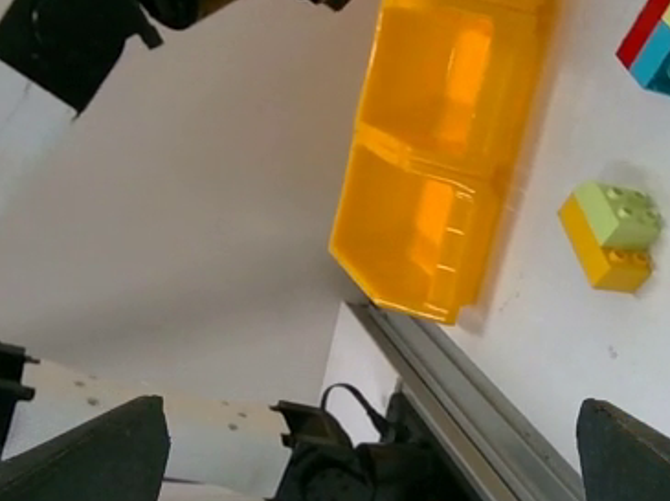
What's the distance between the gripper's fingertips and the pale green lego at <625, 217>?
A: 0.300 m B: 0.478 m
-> A
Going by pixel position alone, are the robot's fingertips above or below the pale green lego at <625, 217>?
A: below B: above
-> A
